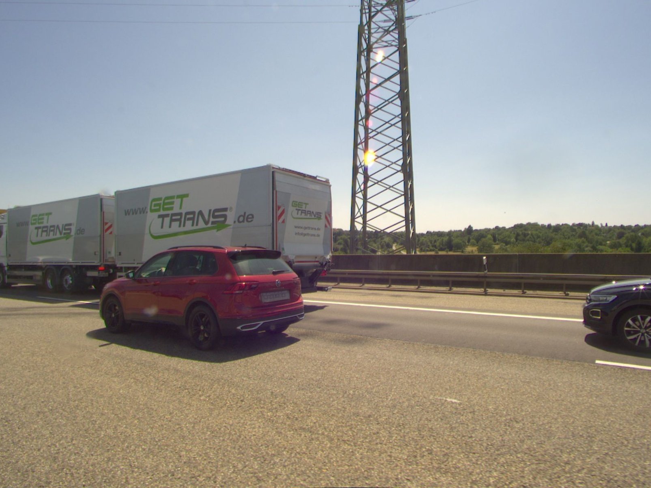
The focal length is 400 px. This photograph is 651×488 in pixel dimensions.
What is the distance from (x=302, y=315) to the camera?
722 cm

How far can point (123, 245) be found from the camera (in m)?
14.1

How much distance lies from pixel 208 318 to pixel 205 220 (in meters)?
5.64

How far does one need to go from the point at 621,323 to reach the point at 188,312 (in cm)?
686

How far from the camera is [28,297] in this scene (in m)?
15.0

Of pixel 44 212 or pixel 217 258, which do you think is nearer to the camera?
pixel 217 258

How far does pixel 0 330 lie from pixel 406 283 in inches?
532

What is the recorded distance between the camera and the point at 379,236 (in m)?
48.6

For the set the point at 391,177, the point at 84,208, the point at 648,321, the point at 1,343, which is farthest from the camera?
the point at 391,177

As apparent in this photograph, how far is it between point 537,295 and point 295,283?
32.5 ft

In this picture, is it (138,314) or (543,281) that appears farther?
(543,281)

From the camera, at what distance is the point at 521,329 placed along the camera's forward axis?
7.71 meters

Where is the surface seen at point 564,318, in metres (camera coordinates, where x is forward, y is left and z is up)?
(9.12, -5.68, -1.70)

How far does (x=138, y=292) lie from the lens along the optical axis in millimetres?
7478

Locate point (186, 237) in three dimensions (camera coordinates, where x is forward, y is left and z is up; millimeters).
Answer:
(12140, 4090, 173)

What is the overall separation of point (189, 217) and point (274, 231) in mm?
3267

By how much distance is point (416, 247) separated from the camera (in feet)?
156

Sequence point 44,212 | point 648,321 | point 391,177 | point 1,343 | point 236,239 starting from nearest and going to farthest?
1. point 648,321
2. point 1,343
3. point 236,239
4. point 44,212
5. point 391,177

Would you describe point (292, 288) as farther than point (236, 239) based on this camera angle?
No

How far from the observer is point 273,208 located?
33.1ft

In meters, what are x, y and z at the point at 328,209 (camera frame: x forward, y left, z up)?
(11.86, -0.09, 0.99)

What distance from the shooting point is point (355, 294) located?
15189 millimetres

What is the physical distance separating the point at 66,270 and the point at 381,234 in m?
30.8
